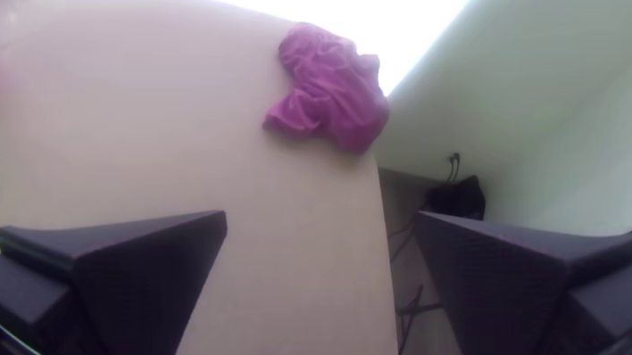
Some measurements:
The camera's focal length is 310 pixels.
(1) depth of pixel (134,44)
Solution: Looks like 39.8cm.
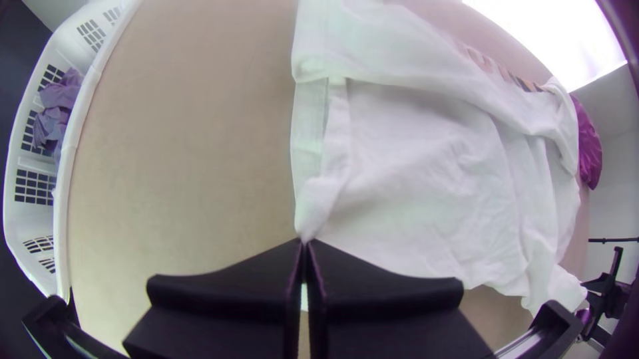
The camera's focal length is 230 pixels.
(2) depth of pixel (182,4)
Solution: Looks like 20.6cm.
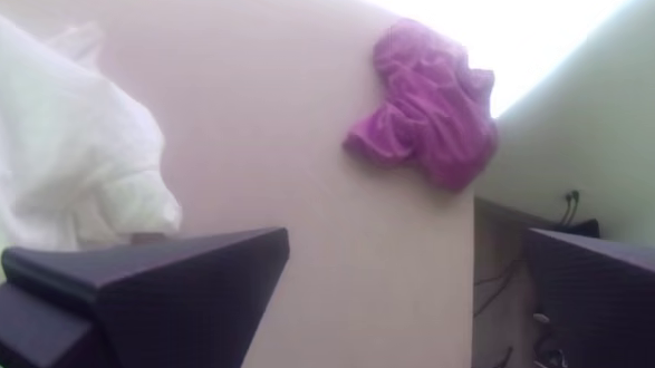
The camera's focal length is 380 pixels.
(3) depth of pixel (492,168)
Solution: Looks like 128.9cm.
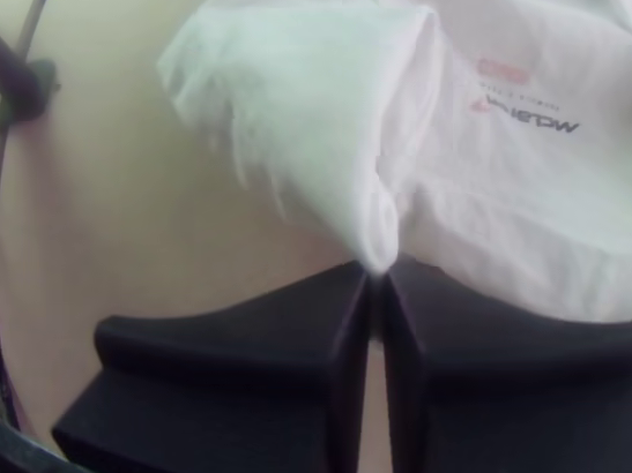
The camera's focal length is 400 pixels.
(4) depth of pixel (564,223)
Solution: Looks like 16.0cm.
